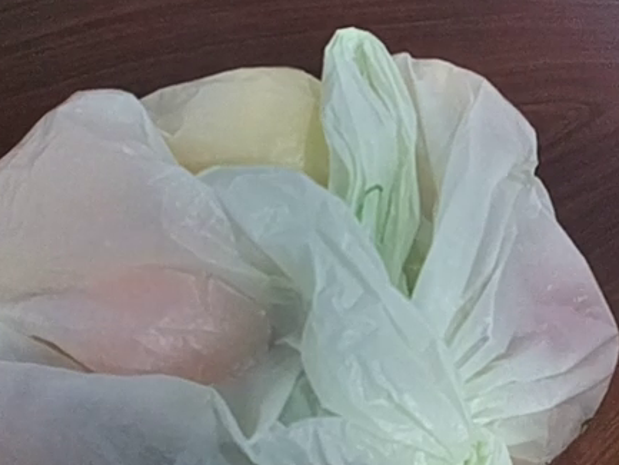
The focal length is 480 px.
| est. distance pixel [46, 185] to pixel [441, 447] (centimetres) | 13 |
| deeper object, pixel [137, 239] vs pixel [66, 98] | pixel [66, 98] |
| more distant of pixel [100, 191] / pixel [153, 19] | pixel [153, 19] |
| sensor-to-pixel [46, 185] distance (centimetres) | 13 |
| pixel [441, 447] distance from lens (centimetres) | 10 |
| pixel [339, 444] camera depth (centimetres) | 9 |
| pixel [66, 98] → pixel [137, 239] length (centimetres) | 15 |
